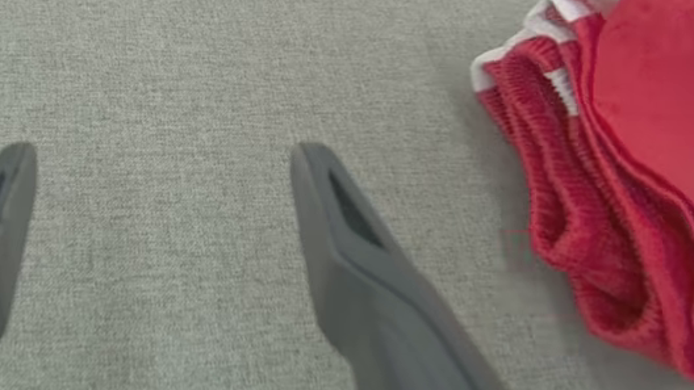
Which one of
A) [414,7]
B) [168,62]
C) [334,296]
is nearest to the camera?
[334,296]

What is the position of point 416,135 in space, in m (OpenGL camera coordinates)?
(0.025, 0.023, -0.258)

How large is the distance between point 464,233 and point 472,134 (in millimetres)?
43

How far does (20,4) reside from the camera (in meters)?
0.214

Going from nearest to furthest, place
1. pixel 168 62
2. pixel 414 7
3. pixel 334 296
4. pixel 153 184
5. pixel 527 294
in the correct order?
pixel 334 296 → pixel 153 184 → pixel 168 62 → pixel 527 294 → pixel 414 7

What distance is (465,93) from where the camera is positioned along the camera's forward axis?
27.9 centimetres

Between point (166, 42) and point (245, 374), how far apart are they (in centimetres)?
12.0

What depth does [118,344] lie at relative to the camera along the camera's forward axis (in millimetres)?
181

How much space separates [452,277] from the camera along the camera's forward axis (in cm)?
23.8

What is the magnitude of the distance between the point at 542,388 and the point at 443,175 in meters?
0.074

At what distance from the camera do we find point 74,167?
0.194 m

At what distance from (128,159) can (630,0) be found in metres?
0.171

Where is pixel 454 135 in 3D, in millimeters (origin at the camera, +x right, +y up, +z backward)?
(39, 23, -266)

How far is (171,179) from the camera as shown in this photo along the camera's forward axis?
20.7cm

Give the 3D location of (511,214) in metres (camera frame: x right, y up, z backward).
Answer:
(0.056, -0.006, -0.260)

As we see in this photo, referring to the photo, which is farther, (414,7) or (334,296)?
(414,7)

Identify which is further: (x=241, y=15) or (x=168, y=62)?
(x=241, y=15)

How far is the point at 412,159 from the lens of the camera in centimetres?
25.2

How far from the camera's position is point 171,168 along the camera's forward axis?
0.684 feet

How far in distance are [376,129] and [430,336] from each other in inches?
6.97

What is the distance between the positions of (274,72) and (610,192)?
0.379 ft

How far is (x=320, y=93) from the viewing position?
24.8 cm

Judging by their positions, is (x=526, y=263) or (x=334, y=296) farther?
(x=526, y=263)
